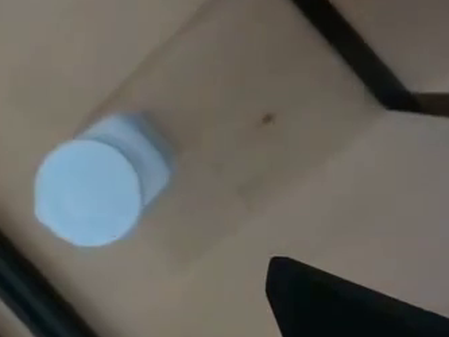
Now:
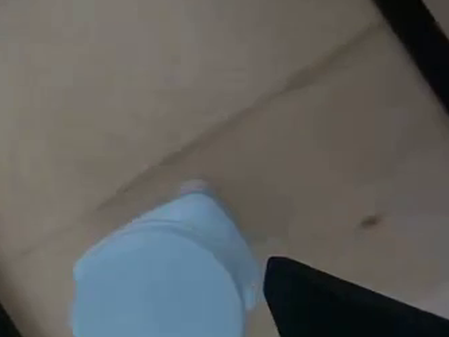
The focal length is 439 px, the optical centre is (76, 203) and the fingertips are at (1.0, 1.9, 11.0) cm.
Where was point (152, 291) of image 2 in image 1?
[84, 182]
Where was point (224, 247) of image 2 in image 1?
[131, 147]
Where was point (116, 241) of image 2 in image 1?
[60, 153]
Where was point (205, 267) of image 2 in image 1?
[113, 160]
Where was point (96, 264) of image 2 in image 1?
[45, 171]
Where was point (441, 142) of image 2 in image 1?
[311, 51]
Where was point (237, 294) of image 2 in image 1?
[136, 174]
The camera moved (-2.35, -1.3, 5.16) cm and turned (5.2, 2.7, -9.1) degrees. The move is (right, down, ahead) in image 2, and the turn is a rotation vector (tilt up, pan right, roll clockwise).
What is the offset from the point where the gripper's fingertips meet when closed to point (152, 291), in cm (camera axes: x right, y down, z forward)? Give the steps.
In image 1: (84, 182)
Lens distortion: small
With the camera's turn undone = (84, 182) rotated by (-5.2, -2.7, 9.1) degrees = (63, 222)
Shift in x = 63 - 152 = -89 px
Pixels from centre = 63 - 76 = -13 px
Depth = (focal length * move right - pixels from centre * move ahead) / shift = (439 * (-2.35) - (-13) * 5.16) / (-89) = (-1031.65 - (-67.08)) / (-89) = -964.57 / (-89) = 10.8 cm
Right of the camera = (x - centre x) * depth / focal length = (152 - 76) * 10.8 / 439 = 1.9 cm
Down from the camera = (y - centre y) * depth / focal length = (291 - 203) * 10.8 / 439 = 2.2 cm
From the fingertips = (right, down, depth) - fingertips = (1.9, 2.2, 10.8) - (1.0, 1.9, 11.0) = (0.9, 0.3, -0.2) cm
Between the fingers? yes
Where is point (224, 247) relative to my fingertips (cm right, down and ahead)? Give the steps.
In image 1: (131, 147)
Lens distortion: small
With the camera's turn undone = (131, 147) rotated by (-5.2, -2.7, 9.1) degrees = (115, 195)
Shift in x = 115 - 224 = -109 px
Pixels from centre = 115 - 76 = 39 px
Depth = (focal length * move right - pixels from centre * move ahead) / shift = (439 * (-2.35) - 39 * 5.16) / (-109) = (-1031.65 - 201.24) / (-109) = -1232.89 / (-109) = 11.3 cm
Right of the camera = (x - centre x) * depth / focal length = (224 - 76) * 11.3 / 439 = 3.8 cm
Down from the camera = (y - centre y) * depth / focal length = (247 - 203) * 11.3 / 439 = 1.1 cm
From the fingertips = (right, down, depth) - fingertips = (3.8, 1.1, 11.3) - (1.0, 1.9, 11.0) = (2.8, -0.8, 0.3) cm
Between the fingers? maybe
